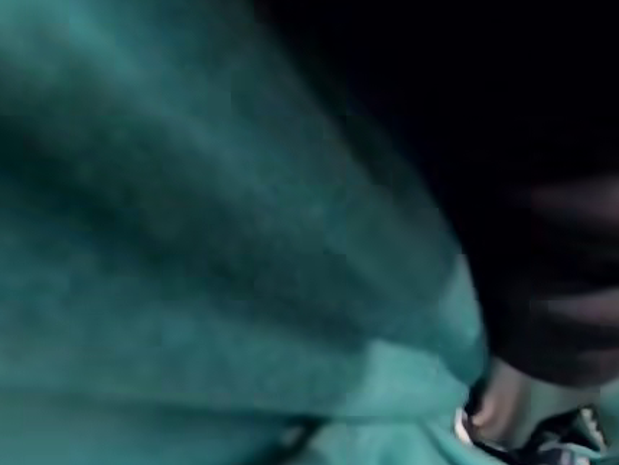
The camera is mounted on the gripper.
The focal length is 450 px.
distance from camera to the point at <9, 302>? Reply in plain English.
In this image, the depth of the point at <9, 302> is roughly 49 millimeters.

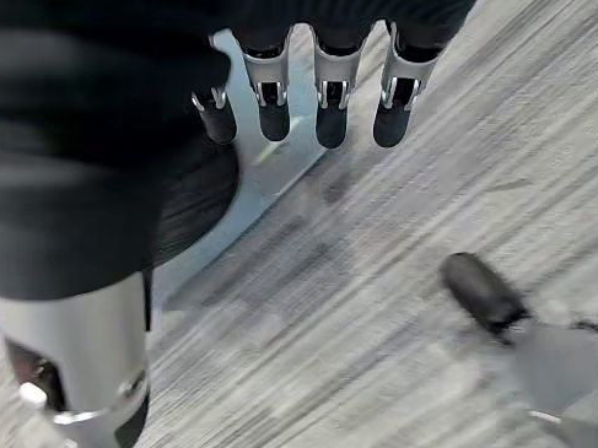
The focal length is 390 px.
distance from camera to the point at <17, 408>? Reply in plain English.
In this image, the depth of the point at <17, 408> is roughly 866 millimeters.

